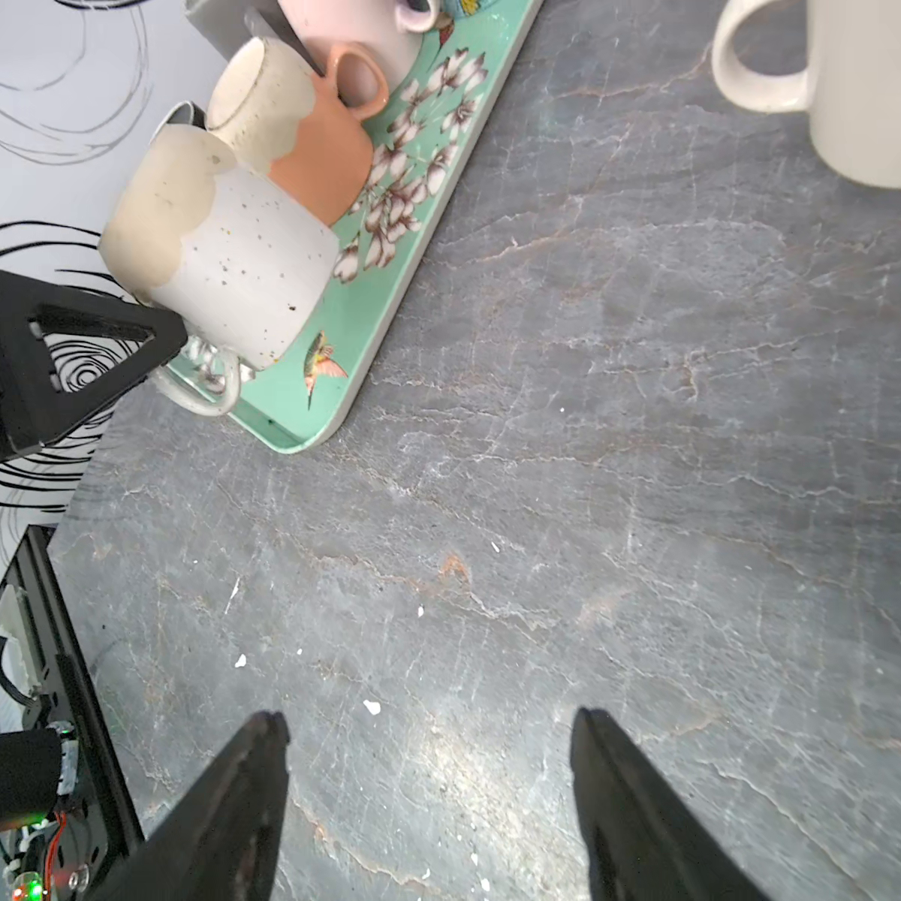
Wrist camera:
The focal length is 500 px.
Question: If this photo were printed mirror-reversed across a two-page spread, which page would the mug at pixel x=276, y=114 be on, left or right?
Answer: right

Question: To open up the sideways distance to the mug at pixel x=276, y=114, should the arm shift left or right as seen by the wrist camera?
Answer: right

